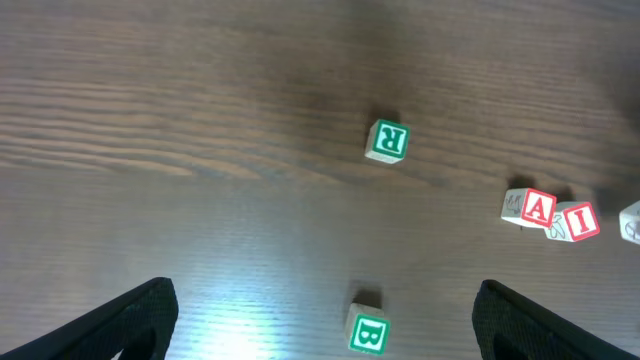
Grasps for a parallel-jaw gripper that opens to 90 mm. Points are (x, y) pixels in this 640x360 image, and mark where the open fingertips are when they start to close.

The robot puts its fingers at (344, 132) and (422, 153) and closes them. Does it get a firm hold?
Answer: Yes

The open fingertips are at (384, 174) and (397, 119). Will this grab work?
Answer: Yes

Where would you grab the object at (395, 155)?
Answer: [[356, 137], [410, 151]]

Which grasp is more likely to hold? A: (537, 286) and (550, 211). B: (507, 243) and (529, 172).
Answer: B

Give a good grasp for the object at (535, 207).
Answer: [[512, 242], [527, 175]]

